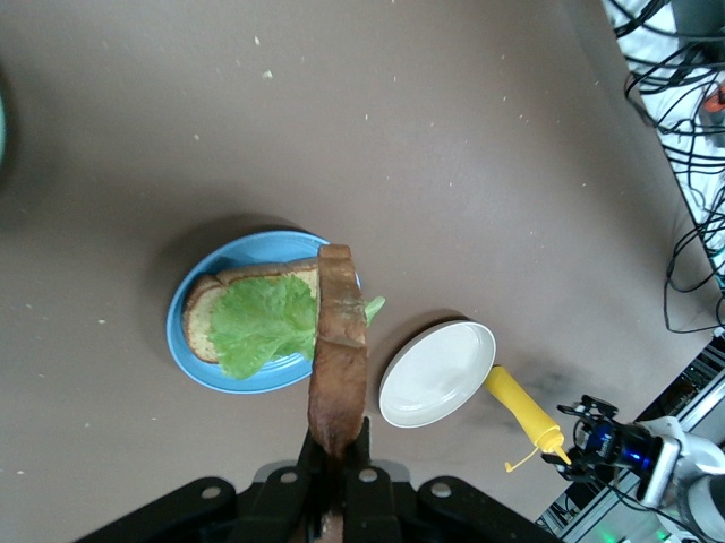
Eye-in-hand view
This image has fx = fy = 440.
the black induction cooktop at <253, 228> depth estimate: Can't see any black induction cooktop
